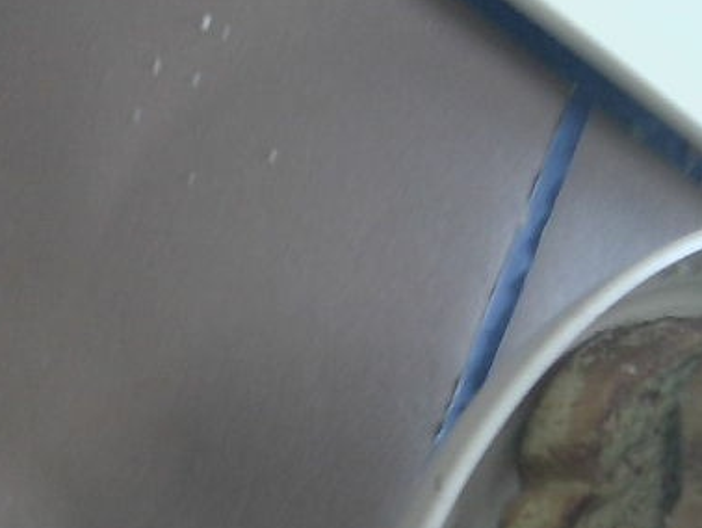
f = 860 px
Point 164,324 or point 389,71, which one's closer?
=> Point 164,324.
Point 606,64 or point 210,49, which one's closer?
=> Point 210,49.
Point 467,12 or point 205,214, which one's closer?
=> Point 205,214.
